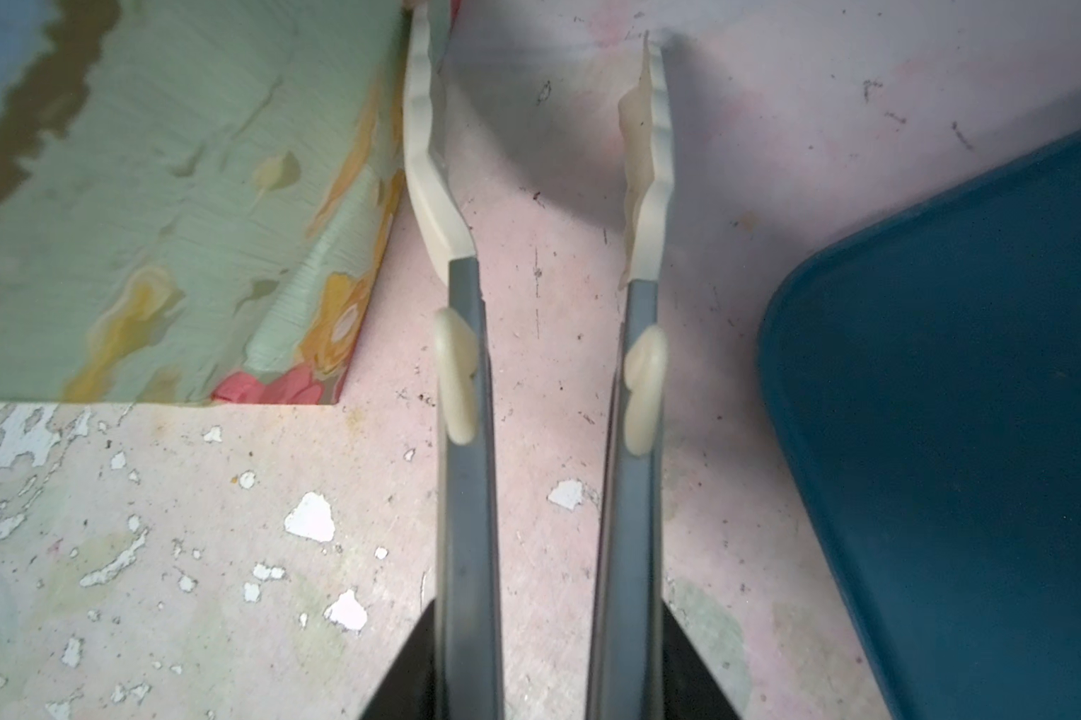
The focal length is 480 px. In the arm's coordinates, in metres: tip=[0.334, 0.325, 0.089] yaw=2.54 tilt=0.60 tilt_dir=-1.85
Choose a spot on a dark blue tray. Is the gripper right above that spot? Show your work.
Dark blue tray: pixel (983, 349)
Going straight down, the gripper lands at: (578, 527)
Offset right in the image ≈ 0.121 m
Offset up in the image ≈ 0.055 m
Image right, in the arm's axes = (cos(yaw), sin(yaw)) = (cos(2.54), sin(2.54)) = (-0.824, 0.566)
Image up, in the arm's axes = (-sin(yaw), cos(yaw)) = (-0.566, -0.824)
Move = offset right * image right + offset up * image up = 0.121 * (-0.824, 0.566) + 0.055 * (-0.566, -0.824) = (-0.131, 0.023) m
Target = tip + move = (0.334, 0.325) + (-0.131, 0.023) = (0.203, 0.348) m
Length of the move = sqrt((-0.131)^2 + 0.023^2) = 0.133 m
Lined up (within 0.02 m)? 0.133 >= 0.02, so no
